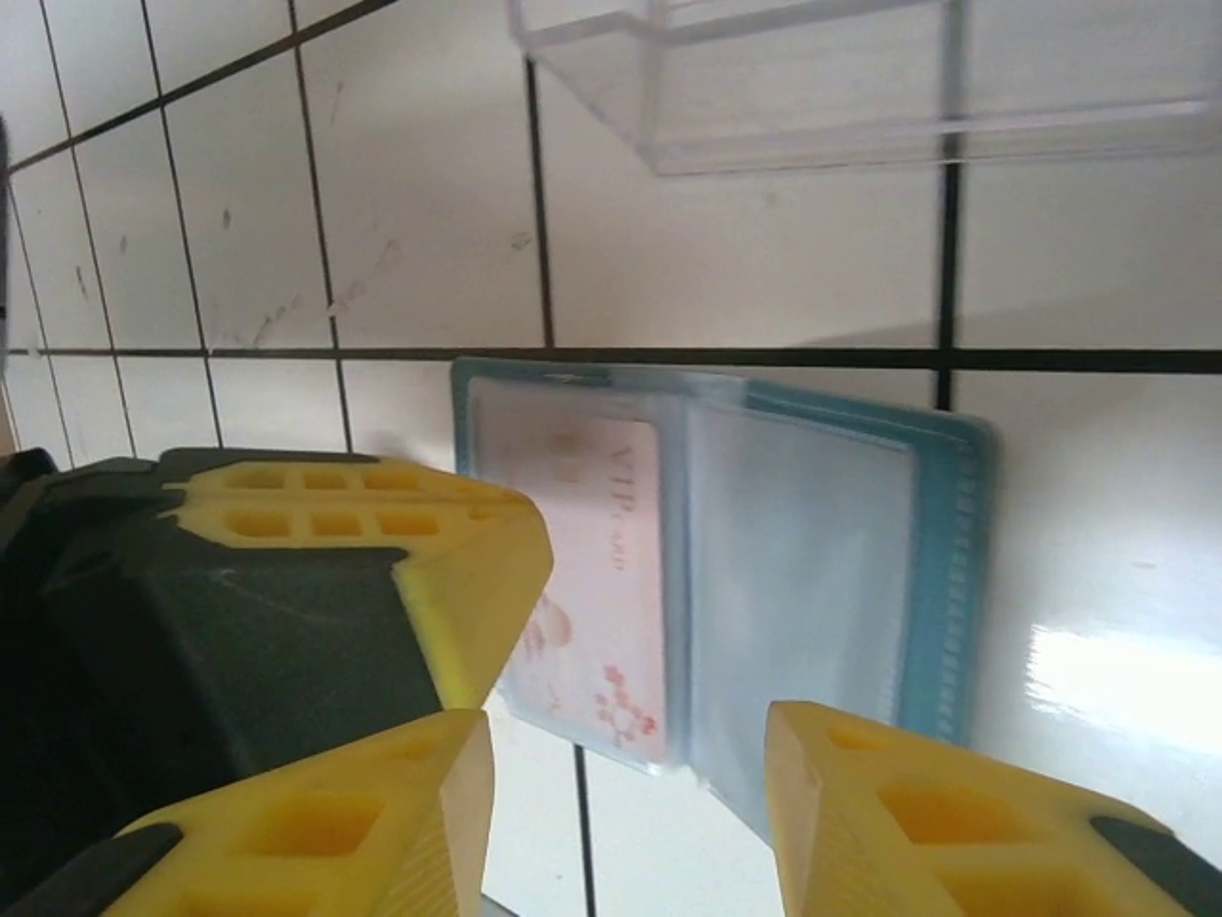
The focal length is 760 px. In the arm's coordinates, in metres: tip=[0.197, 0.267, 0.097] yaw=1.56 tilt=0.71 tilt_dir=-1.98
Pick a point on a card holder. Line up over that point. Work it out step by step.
Card holder: at (841, 554)
Spot straight below the gripper: (870, 566)
Offset right in the picture ≈ -0.006 m
Offset up in the picture ≈ 0.001 m
Picture right, in the arm's axes = (cos(yaw), sin(yaw)) = (cos(1.56), sin(1.56)) = (0.011, 1.000)
Picture up, in the arm's axes = (-sin(yaw), cos(yaw)) = (-1.000, 0.011)
Move = offset right × picture right + offset up × picture up = -0.006 × (0.011, 1.000) + 0.001 × (-1.000, 0.011) = (-0.001, -0.006) m
Target = tip + move = (0.197, 0.267) + (-0.001, -0.006) = (0.196, 0.261) m
Length of the move = √((-0.001)² + (-0.006)²) = 0.006 m
Lined up before the move (within 0.02 m)? 0.006 < 0.02, so yes
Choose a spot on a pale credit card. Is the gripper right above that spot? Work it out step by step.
Pale credit card: at (592, 574)
Spot straight below the gripper: (870, 566)
Offset right in the picture ≈ -0.068 m
Offset up in the picture ≈ -0.014 m
Picture right, in the arm's axes = (cos(yaw), sin(yaw)) = (cos(1.56), sin(1.56)) = (0.011, 1.000)
Picture up, in the arm's axes = (-sin(yaw), cos(yaw)) = (-1.000, 0.011)
Move = offset right × picture right + offset up × picture up = -0.068 × (0.011, 1.000) + (-0.014) × (-1.000, 0.011) = (0.013, -0.068) m
Target = tip + move = (0.197, 0.267) + (0.013, -0.068) = (0.210, 0.199) m
Length of the move = √(0.013² + (-0.068)²) = 0.069 m
Lined up (within 0.02 m)? 0.069 ≥ 0.02, so no
